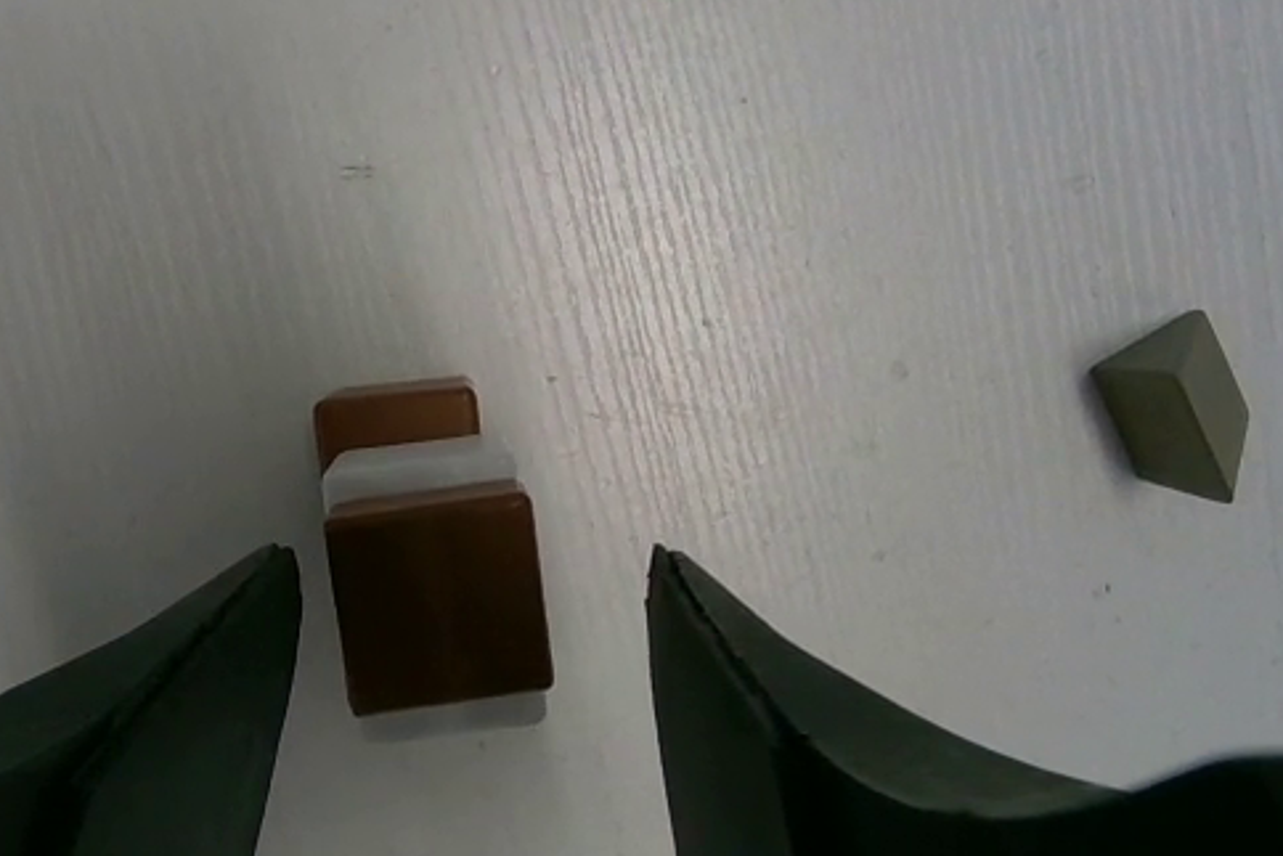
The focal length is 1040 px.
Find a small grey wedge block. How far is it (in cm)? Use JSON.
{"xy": [1170, 406], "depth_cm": 20.7}
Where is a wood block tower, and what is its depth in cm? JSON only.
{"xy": [436, 594], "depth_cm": 14.6}
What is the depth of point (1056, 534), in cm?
23.0
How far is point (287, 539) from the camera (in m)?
0.219
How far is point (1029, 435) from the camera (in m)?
0.227
